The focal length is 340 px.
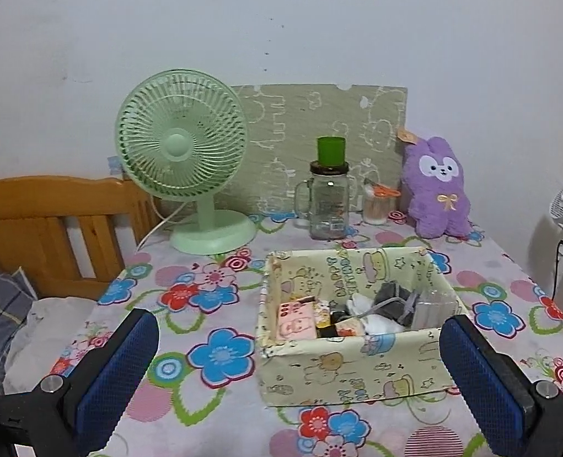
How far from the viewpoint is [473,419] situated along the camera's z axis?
26.1 centimetres

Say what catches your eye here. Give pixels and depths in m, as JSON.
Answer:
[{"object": "small cup", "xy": [375, 205], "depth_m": 0.676}, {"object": "pale yellow fabric basket", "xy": [349, 373], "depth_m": 0.276}, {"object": "wooden headboard", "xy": [40, 227], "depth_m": 0.766}, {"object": "green desk fan", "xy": [189, 166], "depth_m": 0.499}, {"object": "pink tissue pack", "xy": [295, 322], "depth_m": 0.344}, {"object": "purple plush rabbit", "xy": [437, 188], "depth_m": 0.613}]

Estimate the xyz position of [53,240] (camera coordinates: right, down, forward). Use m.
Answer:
(-0.631, 0.038, 0.783)

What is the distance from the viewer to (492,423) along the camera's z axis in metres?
0.065

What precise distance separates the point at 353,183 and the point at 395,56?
30.0 centimetres

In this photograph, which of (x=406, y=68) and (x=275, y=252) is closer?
(x=275, y=252)

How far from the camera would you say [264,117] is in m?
0.687

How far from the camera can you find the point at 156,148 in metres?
0.478

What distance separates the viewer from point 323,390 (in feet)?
0.944

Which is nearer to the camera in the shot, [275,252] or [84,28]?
[275,252]

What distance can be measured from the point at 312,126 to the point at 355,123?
0.093 m

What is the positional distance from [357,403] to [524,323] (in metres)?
0.274

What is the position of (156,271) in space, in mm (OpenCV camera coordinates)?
(-216, 75, 555)

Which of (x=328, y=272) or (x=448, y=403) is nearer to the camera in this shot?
(x=448, y=403)

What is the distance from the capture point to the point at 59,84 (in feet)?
2.101

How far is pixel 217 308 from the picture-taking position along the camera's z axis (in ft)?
1.516

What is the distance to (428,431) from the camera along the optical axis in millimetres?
261

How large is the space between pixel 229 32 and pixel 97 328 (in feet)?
1.953
